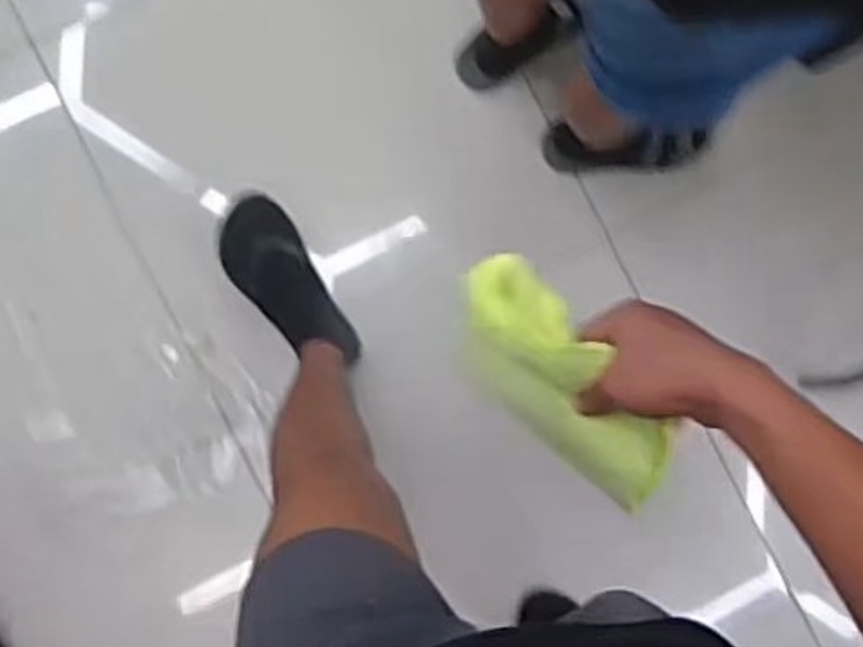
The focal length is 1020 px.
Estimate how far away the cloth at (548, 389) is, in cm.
68.9
